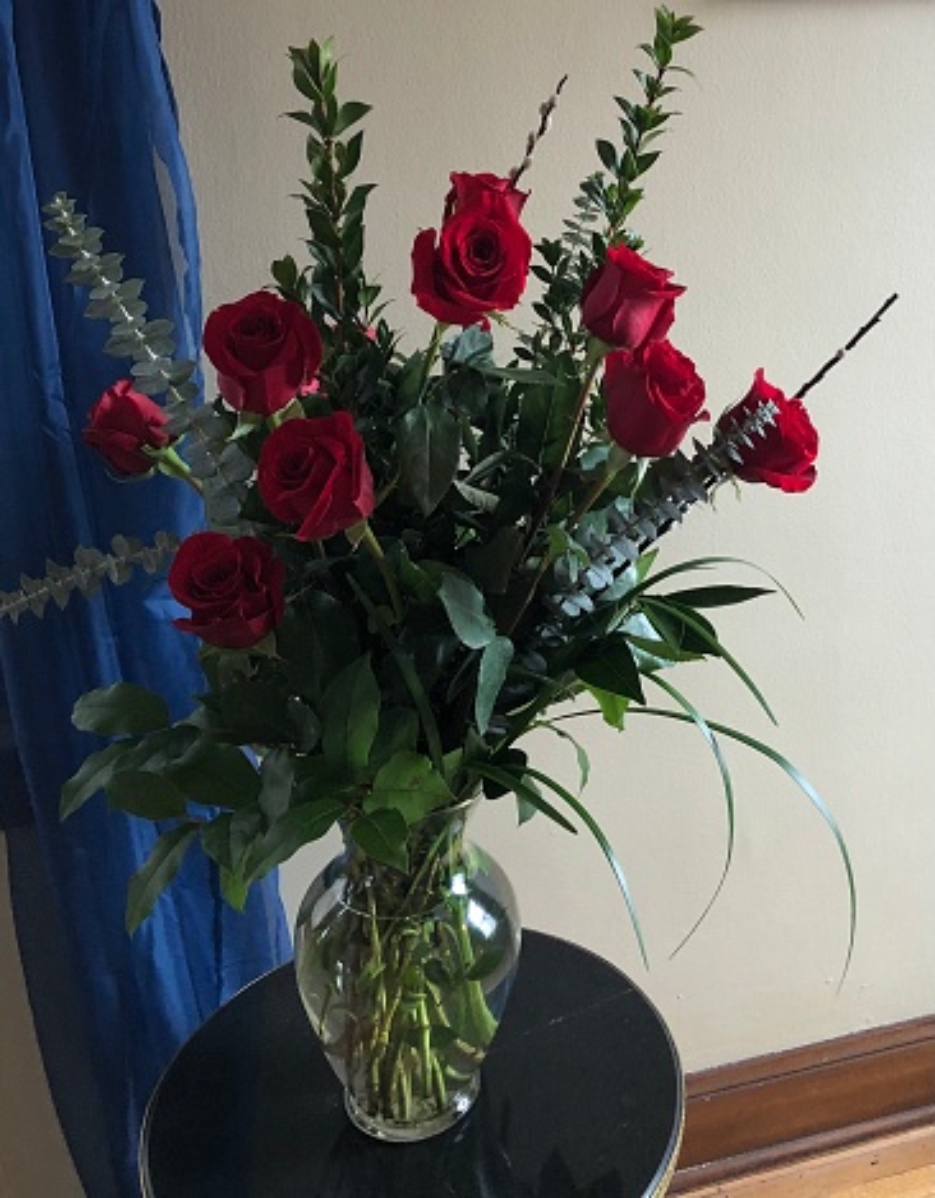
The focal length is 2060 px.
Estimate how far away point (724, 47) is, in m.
2.000
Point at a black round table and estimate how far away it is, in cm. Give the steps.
Pixel: (509, 1140)
Edges: (146, 1125), (678, 1084)
Size in pixels = sqrt((678 - 146)**2 + (1125 - 1084)**2) = 534 px
Real size ~ 44.5 cm
Distance from the camera = focal length * real size / size in pixels = 2060 * 44.5 / 534 = 171.7 cm
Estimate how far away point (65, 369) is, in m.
1.755
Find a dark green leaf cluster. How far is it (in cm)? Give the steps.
Pixel: (333, 231)
Edges: (315, 42), (351, 409)
Size in pixels = sqrt((351 - 315)**2 + (409 - 42)**2) = 369 px
Real size ~ 25.8 cm
Distance from the camera = focal length * real size / size in pixels = 2060 * 25.8 / 369 = 144.0 cm
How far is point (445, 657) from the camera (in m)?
1.506
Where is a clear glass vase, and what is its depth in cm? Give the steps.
Pixel: (410, 977)
Edges: (394, 1137), (427, 818)
Size in pixels = sqrt((427 - 394)**2 + (1137 - 818)**2) = 321 px
Real size ~ 25.1 cm
Distance from the camera = focal length * real size / size in pixels = 2060 * 25.1 / 321 = 161.1 cm
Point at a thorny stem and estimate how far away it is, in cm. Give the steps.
Pixel: (558, 476)
Edges: (509, 634), (599, 341)
Size in pixels = sqrt((599 - 509)**2 + (634 - 341)**2) = 307 px
Real size ~ 21.0 cm
Distance from the camera = focal length * real size / size in pixels = 2060 * 21.0 / 307 = 140.9 cm
